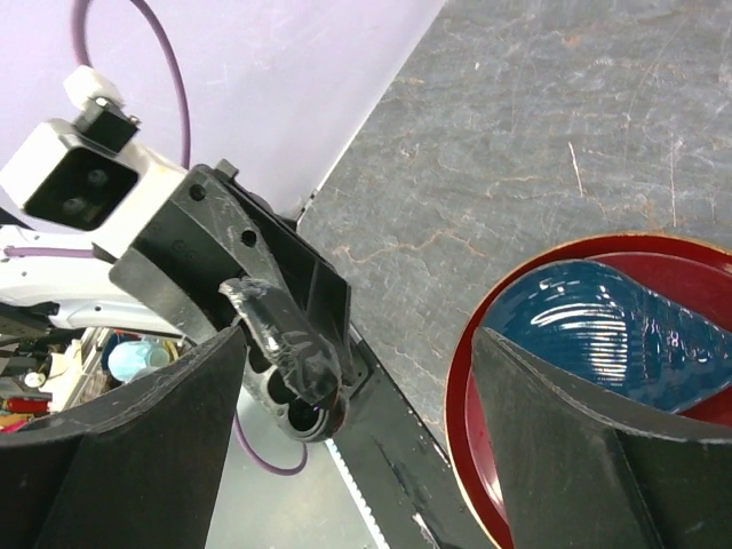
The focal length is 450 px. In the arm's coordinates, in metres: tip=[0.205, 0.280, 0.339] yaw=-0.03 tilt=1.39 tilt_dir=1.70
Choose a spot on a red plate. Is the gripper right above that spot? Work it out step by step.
Red plate: at (690, 271)
Spot straight below the gripper: (621, 430)
Error right in the picture ~ 0.084 m
Error up in the picture ~ 0.116 m
Picture right, in the arm's axes = (cos(yaw), sin(yaw)) = (cos(-0.03), sin(-0.03)) = (1.000, -0.030)
Picture up, in the arm's axes = (-sin(yaw), cos(yaw)) = (0.030, 1.000)
Move = error right * picture right + error up * picture up = 0.084 * (1.000, -0.030) + 0.116 * (0.030, 1.000) = (0.087, 0.113) m
Goal = tip + move = (0.205, 0.280) + (0.087, 0.113) = (0.292, 0.393) m
Length of the move = sqrt(0.087**2 + 0.113**2) = 0.143 m
Lined up (within 0.02 m)? 0.143 >= 0.02, so no
